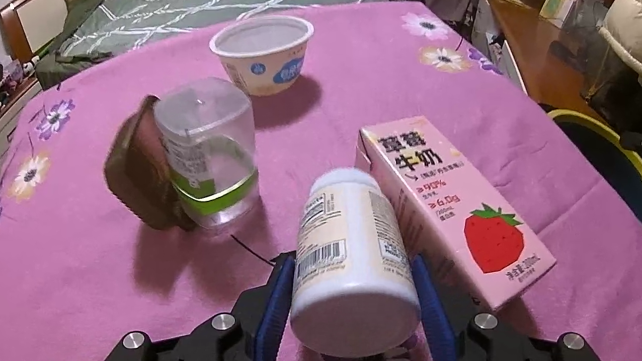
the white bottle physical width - 4.2 cm.
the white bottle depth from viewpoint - 9.3 cm.
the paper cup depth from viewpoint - 26.3 cm.
